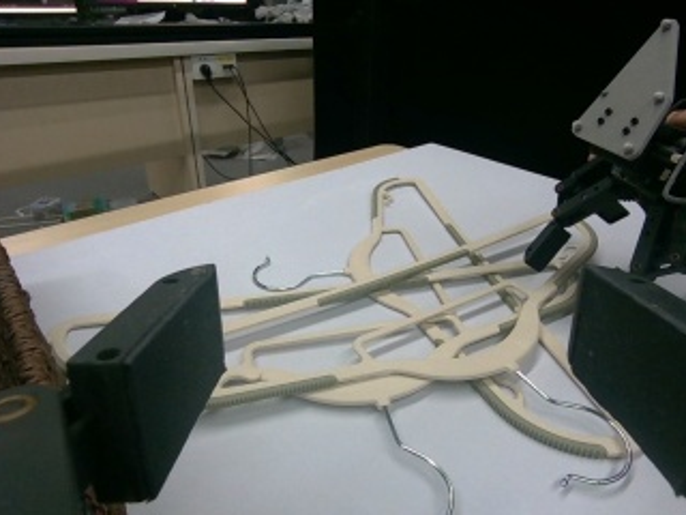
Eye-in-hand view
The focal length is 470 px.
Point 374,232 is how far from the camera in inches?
18.5 in

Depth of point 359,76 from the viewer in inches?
59.7 in

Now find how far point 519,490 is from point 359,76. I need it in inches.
57.9 in

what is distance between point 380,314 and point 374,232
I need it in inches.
5.2 in

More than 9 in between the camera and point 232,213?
yes

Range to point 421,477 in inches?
9.3 in

